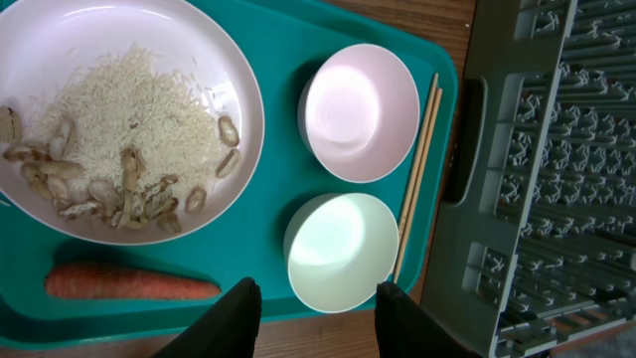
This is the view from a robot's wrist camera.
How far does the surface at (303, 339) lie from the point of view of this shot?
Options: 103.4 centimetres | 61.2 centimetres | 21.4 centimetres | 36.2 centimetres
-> 36.2 centimetres
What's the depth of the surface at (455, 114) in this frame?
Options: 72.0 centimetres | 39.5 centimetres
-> 39.5 centimetres
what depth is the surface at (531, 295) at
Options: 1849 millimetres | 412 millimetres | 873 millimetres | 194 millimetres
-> 412 millimetres
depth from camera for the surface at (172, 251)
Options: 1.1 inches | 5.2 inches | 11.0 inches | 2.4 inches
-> 11.0 inches
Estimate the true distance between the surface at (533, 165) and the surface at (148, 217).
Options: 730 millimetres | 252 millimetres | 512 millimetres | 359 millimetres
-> 359 millimetres
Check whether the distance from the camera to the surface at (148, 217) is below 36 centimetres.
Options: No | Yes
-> Yes
